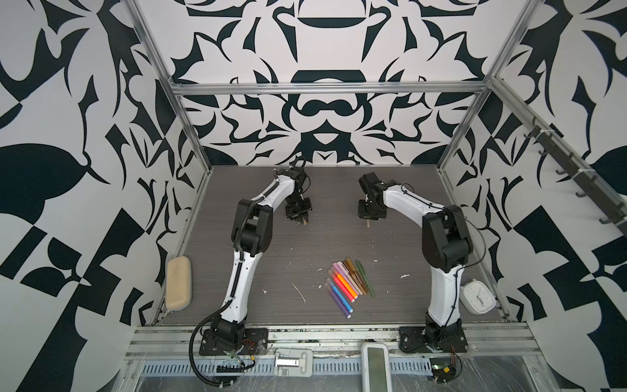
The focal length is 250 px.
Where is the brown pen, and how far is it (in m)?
(344, 262), 0.908 m
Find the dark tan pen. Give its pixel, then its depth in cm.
(350, 263), 90.5 cm
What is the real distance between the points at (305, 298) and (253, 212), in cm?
37.2
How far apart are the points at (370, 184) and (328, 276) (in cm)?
35.7
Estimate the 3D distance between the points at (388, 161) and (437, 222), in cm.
75.7
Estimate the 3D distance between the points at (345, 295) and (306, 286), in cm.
13.8
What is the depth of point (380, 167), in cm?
124.0
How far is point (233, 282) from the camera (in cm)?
64.0
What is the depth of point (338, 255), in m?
0.939
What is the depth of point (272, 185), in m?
0.732
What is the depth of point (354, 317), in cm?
79.9
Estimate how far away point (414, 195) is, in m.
0.660
